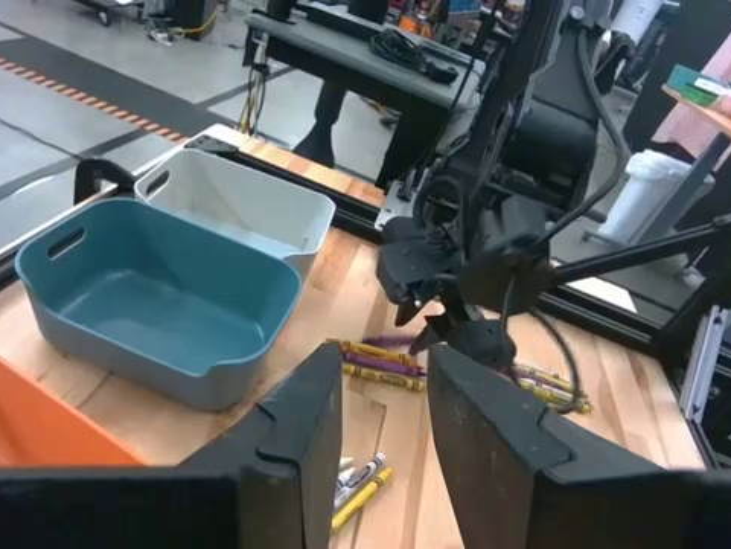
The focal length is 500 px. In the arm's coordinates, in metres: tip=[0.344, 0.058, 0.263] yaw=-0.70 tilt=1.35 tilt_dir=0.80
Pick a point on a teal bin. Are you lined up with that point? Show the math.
Teal bin: pixel (163, 302)
Where the gripper would land if lowered straight down: below the image
Offset right in the image ≈ -0.114 m
Offset up in the image ≈ 0.305 m
Image right, in the arm's axes = (cos(yaw), sin(yaw)) = (cos(-0.70), sin(-0.70)) = (0.765, -0.644)
Image up, in the arm's axes = (-sin(yaw), cos(yaw)) = (0.644, 0.765)
Move = offset right · image right + offset up · image up = -0.114 · (0.765, -0.644) + 0.305 · (0.644, 0.765) = (0.109, 0.307) m
Target = tip + move = (0.344, 0.058) + (0.109, 0.307) = (0.453, 0.365) m
Distance to move = √(0.109² + 0.307²) = 0.326 m
Lined up (within 0.02 m)? 0.326 ≥ 0.02, so no
